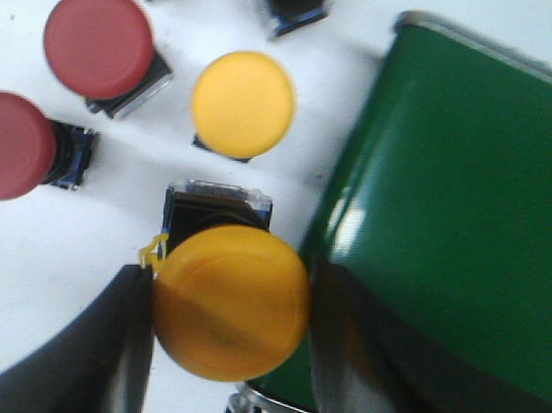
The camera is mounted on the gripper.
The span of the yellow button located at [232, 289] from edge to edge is 3.8 centimeters.
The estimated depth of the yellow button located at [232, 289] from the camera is 11.7 centimeters.
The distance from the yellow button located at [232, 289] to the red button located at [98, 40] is 10.1 centimeters.
